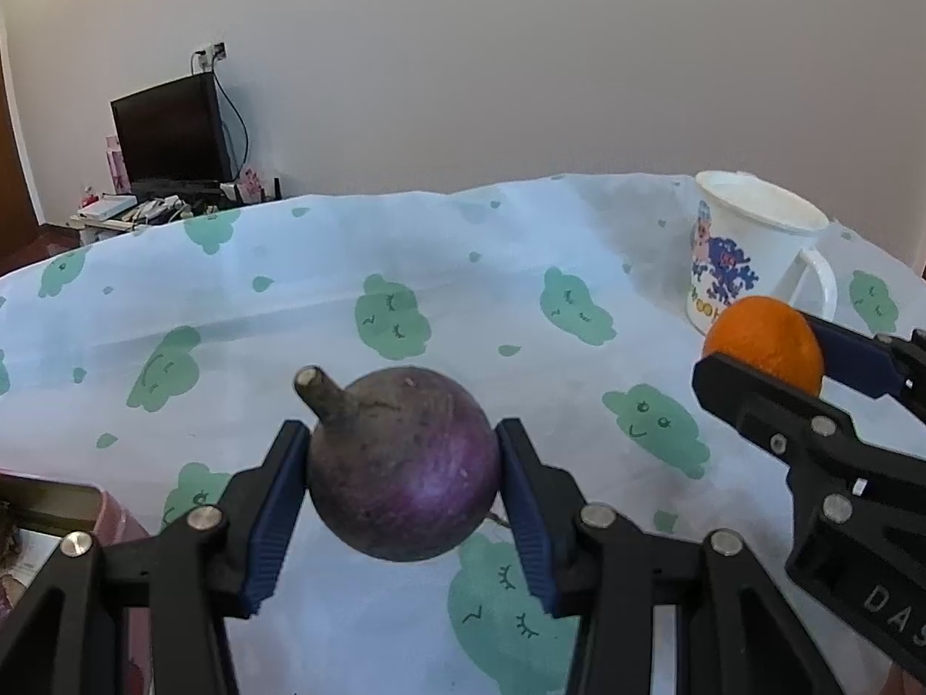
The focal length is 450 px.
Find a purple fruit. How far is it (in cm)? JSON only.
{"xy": [404, 458], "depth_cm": 9.1}
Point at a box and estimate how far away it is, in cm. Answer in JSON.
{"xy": [55, 508], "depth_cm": 13.9}
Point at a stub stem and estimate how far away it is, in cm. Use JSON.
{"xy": [334, 405], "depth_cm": 9.5}
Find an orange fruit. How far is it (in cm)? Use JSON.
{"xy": [769, 334], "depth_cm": 9.9}
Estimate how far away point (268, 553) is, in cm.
7.5
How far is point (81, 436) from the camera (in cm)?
20.8
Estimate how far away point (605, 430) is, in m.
0.195
